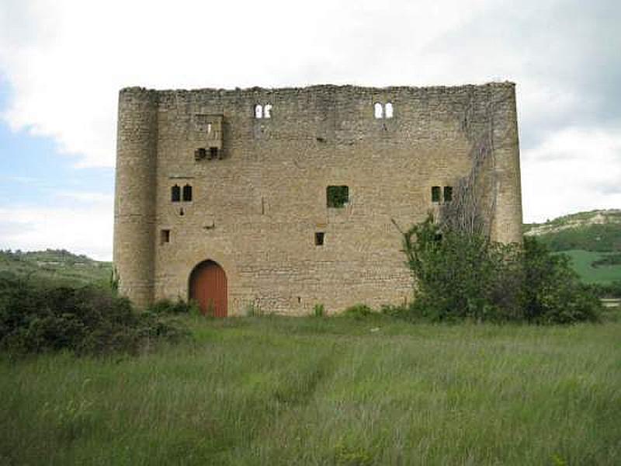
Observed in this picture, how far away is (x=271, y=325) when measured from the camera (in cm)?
1404

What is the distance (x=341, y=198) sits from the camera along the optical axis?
17703mm

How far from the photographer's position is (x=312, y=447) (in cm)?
444

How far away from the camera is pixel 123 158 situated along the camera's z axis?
17844 mm

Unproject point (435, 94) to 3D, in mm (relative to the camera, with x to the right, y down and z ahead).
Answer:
(3973, -4391, 17641)

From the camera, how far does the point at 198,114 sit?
18.1 m

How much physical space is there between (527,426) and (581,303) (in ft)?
37.1

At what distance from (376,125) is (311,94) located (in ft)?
7.61

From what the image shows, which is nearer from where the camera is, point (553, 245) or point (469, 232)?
point (469, 232)

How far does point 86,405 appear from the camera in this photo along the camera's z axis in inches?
206

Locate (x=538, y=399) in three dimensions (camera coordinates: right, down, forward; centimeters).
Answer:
(249, 182, 608)

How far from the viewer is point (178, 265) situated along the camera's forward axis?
17.9m

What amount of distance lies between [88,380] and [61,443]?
1.75m

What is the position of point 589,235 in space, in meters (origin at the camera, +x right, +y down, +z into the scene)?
(23.47, 0.23, 46.81)

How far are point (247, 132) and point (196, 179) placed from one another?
2.23 metres

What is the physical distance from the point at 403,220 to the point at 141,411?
1309 centimetres

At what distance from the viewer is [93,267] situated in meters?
47.6

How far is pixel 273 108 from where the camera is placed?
1795 cm

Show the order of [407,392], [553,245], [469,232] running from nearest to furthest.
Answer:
[407,392], [469,232], [553,245]

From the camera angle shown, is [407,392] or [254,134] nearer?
[407,392]

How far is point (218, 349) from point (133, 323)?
2.09 meters

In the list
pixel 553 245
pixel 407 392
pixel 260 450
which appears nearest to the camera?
pixel 260 450

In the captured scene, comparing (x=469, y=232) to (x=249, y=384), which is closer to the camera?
(x=249, y=384)
